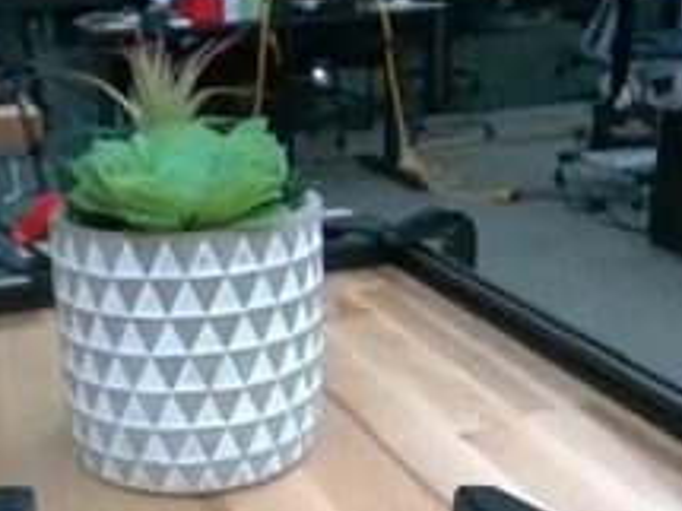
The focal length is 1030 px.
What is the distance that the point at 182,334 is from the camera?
449 mm

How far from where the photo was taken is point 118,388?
462mm

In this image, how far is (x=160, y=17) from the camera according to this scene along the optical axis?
11.699ft

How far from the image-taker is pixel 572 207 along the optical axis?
4367 millimetres

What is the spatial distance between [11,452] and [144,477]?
0.294 ft

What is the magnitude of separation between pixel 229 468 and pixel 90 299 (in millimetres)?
101

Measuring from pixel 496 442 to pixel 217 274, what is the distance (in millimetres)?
182

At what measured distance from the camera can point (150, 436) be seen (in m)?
0.463

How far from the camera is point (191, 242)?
0.439 m

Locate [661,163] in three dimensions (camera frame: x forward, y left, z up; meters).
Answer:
(3.660, -1.028, 0.289)

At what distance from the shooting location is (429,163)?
4946 millimetres

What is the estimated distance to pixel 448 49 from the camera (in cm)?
461.0

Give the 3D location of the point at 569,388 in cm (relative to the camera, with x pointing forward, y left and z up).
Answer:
(60.2, -12.5, -7.6)

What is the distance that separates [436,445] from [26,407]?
0.228 meters

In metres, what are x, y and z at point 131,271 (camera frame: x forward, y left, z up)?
(0.443, 0.091, -0.007)

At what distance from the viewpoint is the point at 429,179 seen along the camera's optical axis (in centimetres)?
464.3

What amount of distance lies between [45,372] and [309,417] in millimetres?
200
